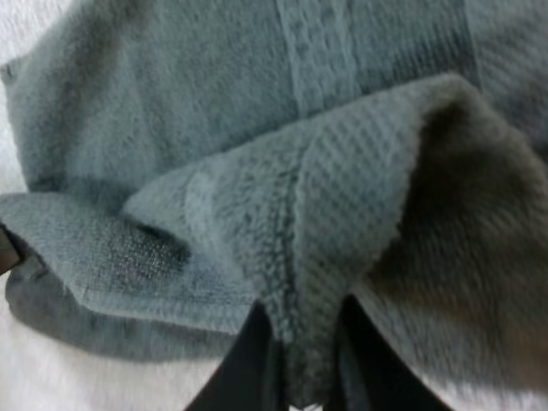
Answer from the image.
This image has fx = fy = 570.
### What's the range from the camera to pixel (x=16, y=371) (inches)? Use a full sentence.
The camera is separated from pixel (x=16, y=371) by 17.2 in.

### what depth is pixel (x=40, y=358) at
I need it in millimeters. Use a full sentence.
The distance from the camera to pixel (x=40, y=358) is 392 mm.

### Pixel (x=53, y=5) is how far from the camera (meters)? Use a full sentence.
In this image, the depth of pixel (x=53, y=5) is roughly 0.261 m.

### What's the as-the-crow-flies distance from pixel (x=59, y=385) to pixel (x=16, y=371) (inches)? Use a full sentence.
Going straight from pixel (x=59, y=385) to pixel (x=16, y=371) covers 3.1 in.

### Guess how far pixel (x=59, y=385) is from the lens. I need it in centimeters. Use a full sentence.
The depth of pixel (x=59, y=385) is 37.8 cm.

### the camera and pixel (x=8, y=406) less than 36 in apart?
yes

